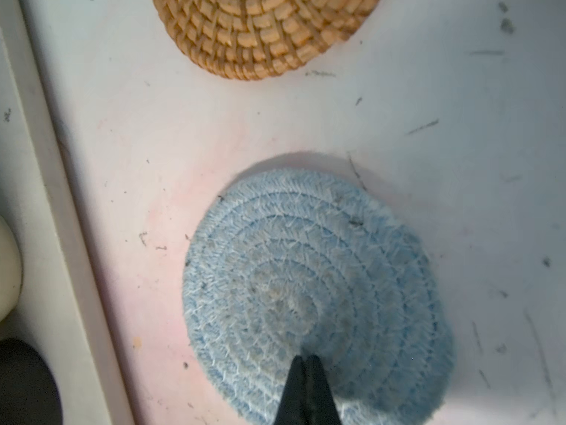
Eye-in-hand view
Operator: Is the separation between the spot at column 420, row 25 and the camera under 0.2 m? Format: JSON
Robot: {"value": true}
Operator: Tell me the distance from the viewpoint to the spot at column 501, row 71. Report lengths in m. A rough figure will do. Format: JSON
Robot: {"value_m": 0.07}
Operator: How far is it from the spot at column 501, row 71 over to the spot at column 415, row 280? Report lengths in m. A rough figure will do. Format: JSON
Robot: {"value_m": 0.06}
Operator: depth of the spot at column 200, row 359
Report lengths in m. A rough figure will do. Format: JSON
Robot: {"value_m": 0.12}
Operator: Distance of the spot at column 65, row 144 from the lens? Report lengths in m. A rough figure will do. Format: JSON
Robot: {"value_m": 0.15}
Operator: How do the spot at column 415, row 280 and the spot at column 281, row 351 compare, which is closer to the camera? Format: JSON
Robot: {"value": "spot at column 415, row 280"}
Operator: What depth does the camera see the spot at column 132, row 81 at? Report lengths in m. A rough figure will do. Format: JSON
Robot: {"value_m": 0.13}
Operator: Based on this photo, what's the distance between the spot at column 200, row 359 and the spot at column 281, row 351? Report lengths in m. A rough figure will do. Format: JSON
Robot: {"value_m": 0.04}
